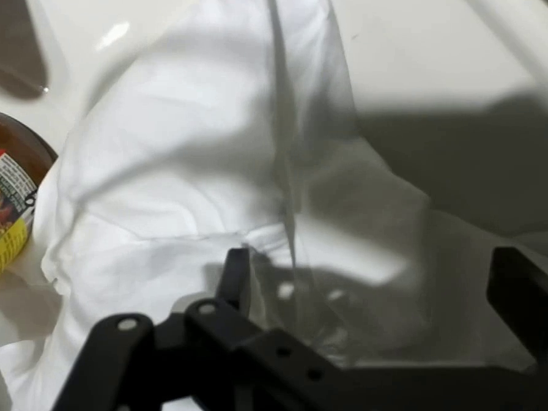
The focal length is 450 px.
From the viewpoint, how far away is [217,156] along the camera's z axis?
16.6cm

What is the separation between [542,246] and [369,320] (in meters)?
0.098

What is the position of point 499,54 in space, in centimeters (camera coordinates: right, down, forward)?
(8.4, -5.6, 16.5)

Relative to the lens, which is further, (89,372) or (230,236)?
(230,236)

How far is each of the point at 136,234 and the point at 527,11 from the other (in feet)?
0.540

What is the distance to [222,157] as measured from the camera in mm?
165

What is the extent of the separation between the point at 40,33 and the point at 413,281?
18.8 centimetres

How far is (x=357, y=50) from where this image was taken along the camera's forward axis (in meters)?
0.174

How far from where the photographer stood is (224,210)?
0.167 metres

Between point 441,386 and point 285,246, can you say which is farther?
point 285,246

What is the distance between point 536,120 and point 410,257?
7.6cm

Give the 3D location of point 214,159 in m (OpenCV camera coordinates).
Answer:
(-0.022, -0.017, 0.166)

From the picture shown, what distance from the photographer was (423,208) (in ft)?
0.578

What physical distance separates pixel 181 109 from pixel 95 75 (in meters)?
0.064

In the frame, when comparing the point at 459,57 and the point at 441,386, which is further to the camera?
the point at 459,57

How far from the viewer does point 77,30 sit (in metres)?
0.192

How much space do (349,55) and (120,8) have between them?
0.094 meters

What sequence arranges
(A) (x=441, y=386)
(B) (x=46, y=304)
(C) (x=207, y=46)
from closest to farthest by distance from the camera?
(A) (x=441, y=386), (C) (x=207, y=46), (B) (x=46, y=304)

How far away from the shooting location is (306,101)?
0.178 metres

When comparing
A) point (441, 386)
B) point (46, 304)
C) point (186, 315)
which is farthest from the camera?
point (46, 304)

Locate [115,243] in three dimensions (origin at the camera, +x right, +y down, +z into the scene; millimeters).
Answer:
(-63, 15, 180)

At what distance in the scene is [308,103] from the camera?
179 millimetres

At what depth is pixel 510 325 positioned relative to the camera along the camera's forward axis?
0.143 m
